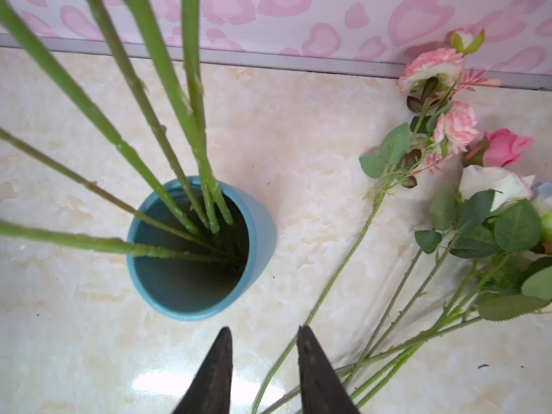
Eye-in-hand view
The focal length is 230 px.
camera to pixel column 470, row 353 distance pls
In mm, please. 327
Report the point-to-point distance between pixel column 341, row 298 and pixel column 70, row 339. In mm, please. 388
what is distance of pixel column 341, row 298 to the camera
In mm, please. 329
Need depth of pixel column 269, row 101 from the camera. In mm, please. 358
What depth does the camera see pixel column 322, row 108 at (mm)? 359
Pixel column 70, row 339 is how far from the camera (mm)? 311
